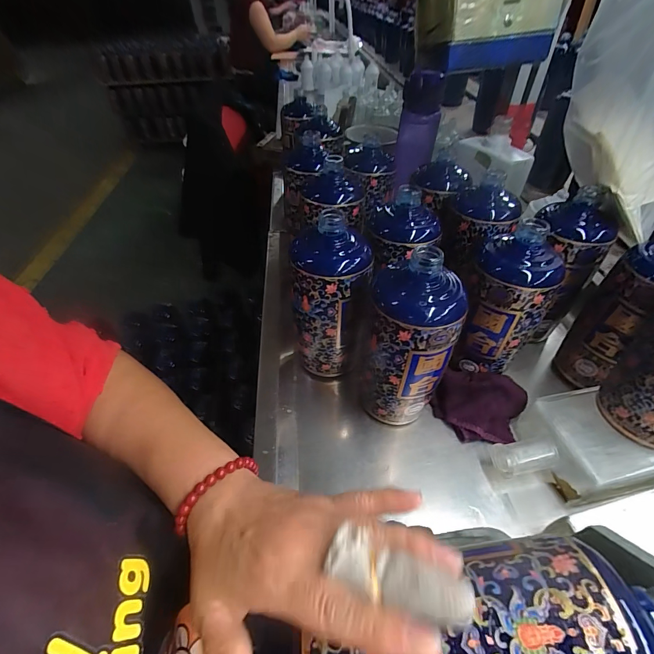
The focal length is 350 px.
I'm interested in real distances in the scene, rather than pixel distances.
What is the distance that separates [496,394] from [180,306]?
107.7 centimetres

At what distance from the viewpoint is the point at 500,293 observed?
32.1cm

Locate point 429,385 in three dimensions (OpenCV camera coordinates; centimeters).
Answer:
(9.5, 5.4, 32.7)

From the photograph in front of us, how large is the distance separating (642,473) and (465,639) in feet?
0.831

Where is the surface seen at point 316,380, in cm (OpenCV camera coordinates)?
(-1.3, 6.5, 42.5)

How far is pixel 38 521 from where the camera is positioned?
0.169m

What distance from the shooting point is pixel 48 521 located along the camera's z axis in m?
0.173

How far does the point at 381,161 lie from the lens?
0.495 meters

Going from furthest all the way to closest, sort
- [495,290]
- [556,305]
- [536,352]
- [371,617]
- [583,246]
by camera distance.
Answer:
[536,352]
[556,305]
[583,246]
[495,290]
[371,617]

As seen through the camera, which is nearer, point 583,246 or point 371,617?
point 371,617

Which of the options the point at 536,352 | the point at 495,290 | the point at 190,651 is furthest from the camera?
the point at 536,352

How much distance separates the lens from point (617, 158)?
1.084 ft

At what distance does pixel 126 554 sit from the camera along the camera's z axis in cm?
20.0

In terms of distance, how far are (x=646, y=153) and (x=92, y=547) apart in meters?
0.517

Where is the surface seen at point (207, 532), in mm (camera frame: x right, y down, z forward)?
(-72, 123, 210)

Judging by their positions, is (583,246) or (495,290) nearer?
(495,290)

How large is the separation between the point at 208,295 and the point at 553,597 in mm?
1253

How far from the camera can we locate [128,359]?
341mm

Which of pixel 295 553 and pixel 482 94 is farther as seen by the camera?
pixel 482 94

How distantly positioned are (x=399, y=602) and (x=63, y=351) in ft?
0.869

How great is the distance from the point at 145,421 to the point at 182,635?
14.7cm

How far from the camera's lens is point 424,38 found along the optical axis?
471mm

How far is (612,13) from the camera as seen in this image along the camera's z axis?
0.324 meters
